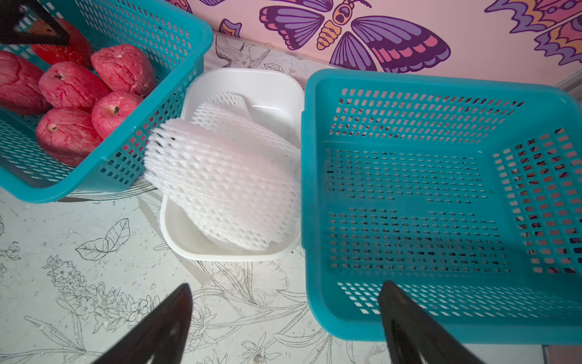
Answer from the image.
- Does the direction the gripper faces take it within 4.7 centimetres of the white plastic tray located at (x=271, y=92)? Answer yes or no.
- no
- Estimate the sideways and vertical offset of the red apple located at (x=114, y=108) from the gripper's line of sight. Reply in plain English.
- Depth aside, aligning with the red apple located at (x=114, y=108) needs a move of 21.7 centimetres to the left and 4.8 centimetres up.
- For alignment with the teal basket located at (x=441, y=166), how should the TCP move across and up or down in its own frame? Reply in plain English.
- To line the gripper up with the teal basket located at (x=441, y=166) in its own frame, it should move 25.1 centimetres to the right and 4.4 centimetres down.
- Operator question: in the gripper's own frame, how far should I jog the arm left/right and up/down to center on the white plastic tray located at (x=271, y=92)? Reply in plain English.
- In the tool frame, pointing the fingers straight at the white plastic tray located at (x=271, y=92) calls for a shift of 2.6 centimetres to the left and 5.7 centimetres up.
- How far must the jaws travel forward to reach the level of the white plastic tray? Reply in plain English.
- Along where the gripper points, the separation between its tips and the white plastic tray is 28.2 centimetres.
